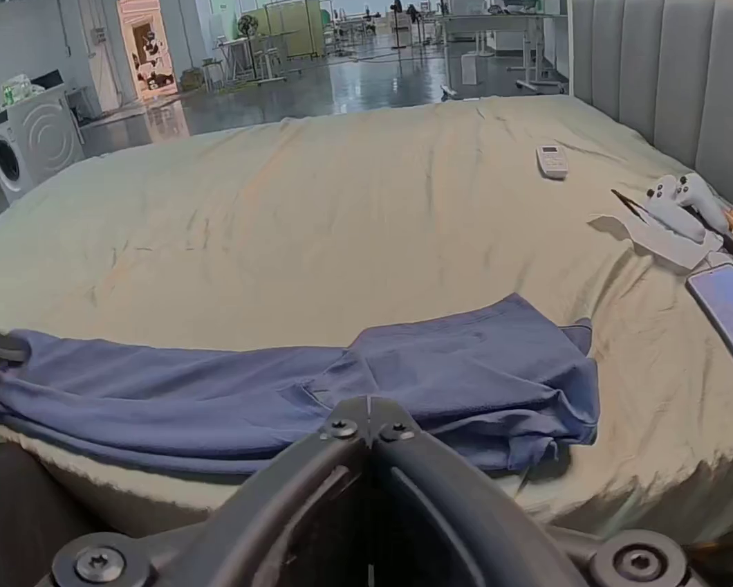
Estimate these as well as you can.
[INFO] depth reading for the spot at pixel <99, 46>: 5.30 metres
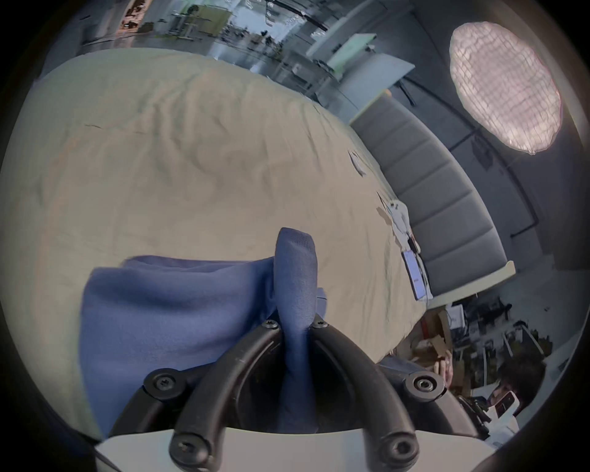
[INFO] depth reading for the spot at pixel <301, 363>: 0.08 metres
